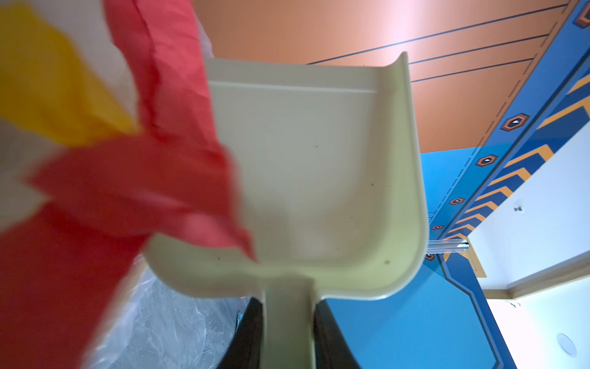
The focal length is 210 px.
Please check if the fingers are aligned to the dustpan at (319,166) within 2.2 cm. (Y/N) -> N.
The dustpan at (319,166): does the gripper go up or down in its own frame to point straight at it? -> Up.
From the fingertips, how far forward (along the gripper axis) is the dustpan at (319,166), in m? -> Approximately 0.040 m.
